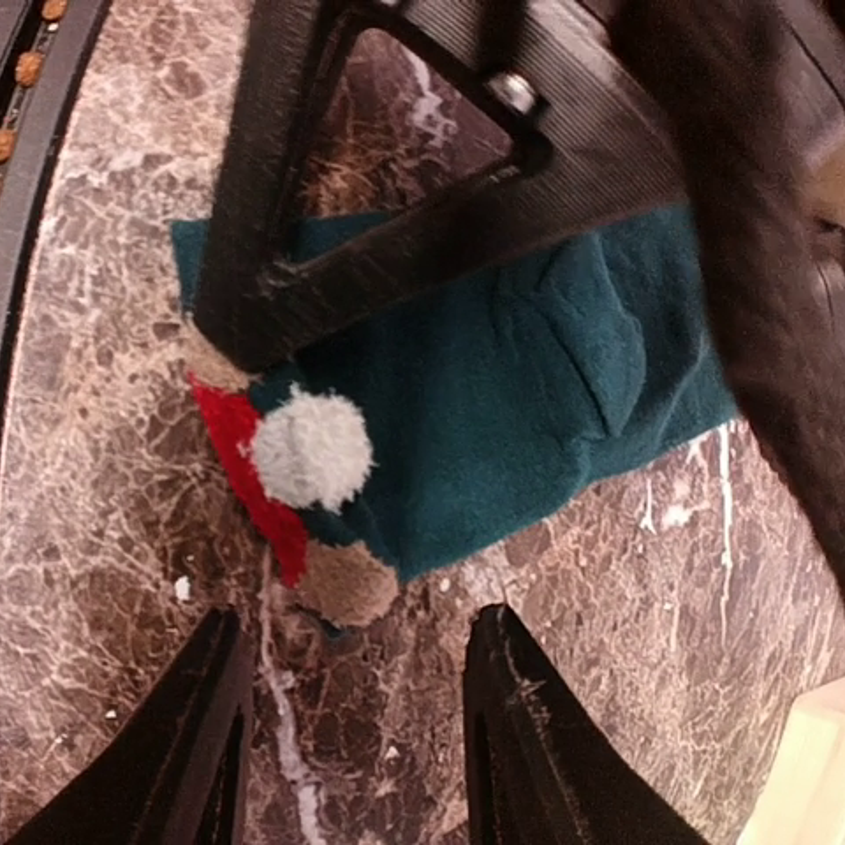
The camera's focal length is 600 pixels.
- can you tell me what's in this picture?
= a dark teal fabric item with a fluffy white pompom, a red patch and tan patches lies on a brown marbled surface, with black gripper parts around it.
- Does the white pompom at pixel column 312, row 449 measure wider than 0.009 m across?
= Yes
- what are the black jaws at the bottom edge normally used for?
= they're used for gripping and picking things up.
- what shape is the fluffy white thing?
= it's roughly round, like a ball.
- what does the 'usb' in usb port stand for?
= universal serial bus
